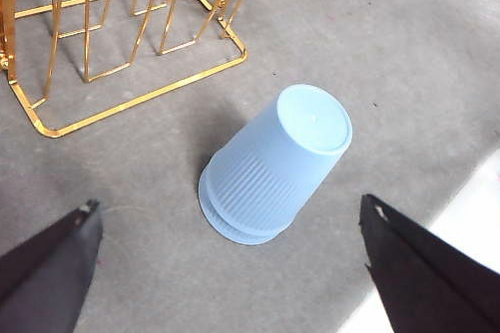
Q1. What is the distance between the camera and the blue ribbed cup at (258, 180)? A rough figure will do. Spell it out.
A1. Three hundred fourteen millimetres

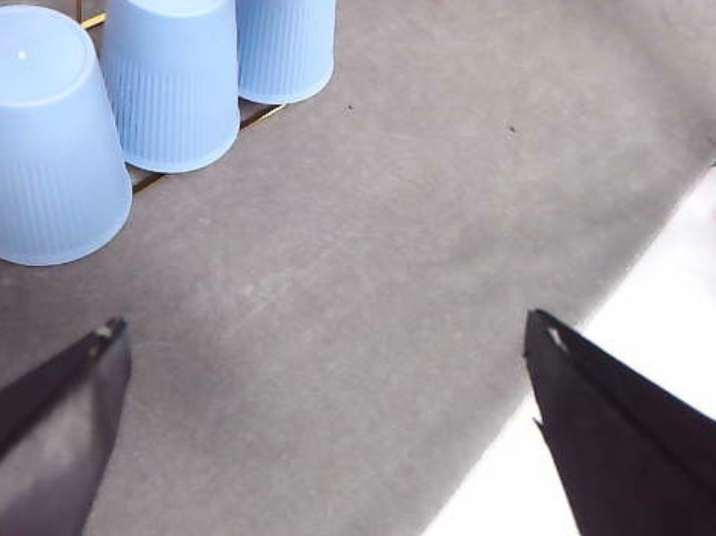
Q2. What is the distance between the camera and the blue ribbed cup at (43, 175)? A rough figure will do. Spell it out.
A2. Three hundred one millimetres

